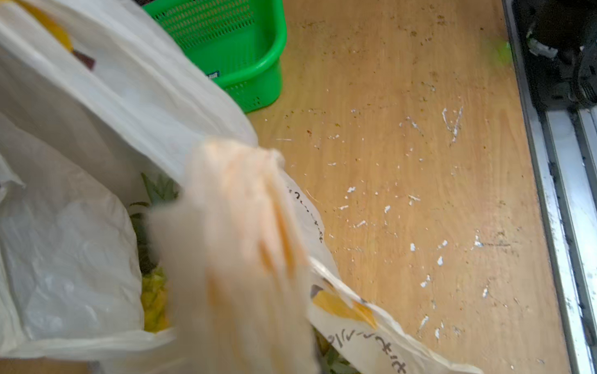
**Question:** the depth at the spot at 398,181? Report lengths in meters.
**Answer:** ~0.343 m

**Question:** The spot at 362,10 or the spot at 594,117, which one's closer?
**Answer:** The spot at 594,117

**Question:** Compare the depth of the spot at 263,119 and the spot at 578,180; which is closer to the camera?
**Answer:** The spot at 578,180

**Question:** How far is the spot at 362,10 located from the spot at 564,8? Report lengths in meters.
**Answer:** ~0.281 m

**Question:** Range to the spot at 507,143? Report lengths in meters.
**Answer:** ~0.330 m

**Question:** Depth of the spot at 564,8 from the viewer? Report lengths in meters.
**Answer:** ~0.309 m

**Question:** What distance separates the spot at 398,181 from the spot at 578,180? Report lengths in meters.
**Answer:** ~0.177 m

